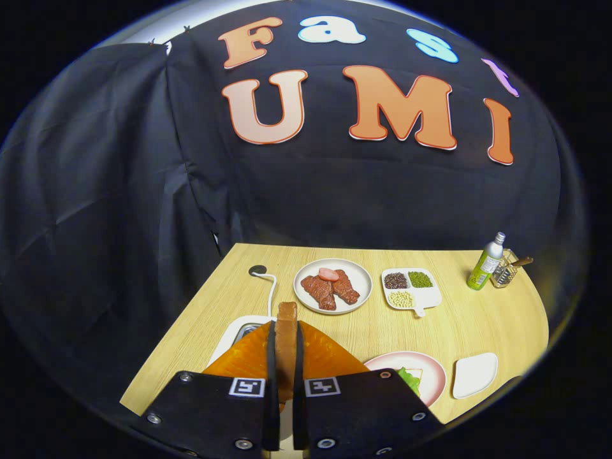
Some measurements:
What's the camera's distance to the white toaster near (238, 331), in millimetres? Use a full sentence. From the viewpoint of this photo, the white toaster near (238, 331) is 225 millimetres away.
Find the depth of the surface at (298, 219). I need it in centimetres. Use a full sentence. Relative to the camera, the surface at (298, 219) sits at a depth of 81.3 centimetres.
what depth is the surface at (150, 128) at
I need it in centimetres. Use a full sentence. Relative to the camera, the surface at (150, 128) sits at a depth of 54.6 centimetres.
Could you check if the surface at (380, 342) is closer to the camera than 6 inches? no
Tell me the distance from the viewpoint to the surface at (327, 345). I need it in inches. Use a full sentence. The surface at (327, 345) has a depth from the camera of 4.0 inches.
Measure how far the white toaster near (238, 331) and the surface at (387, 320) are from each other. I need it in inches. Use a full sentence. A string stretched from the white toaster near (238, 331) to the surface at (387, 320) would measure 12.5 inches.
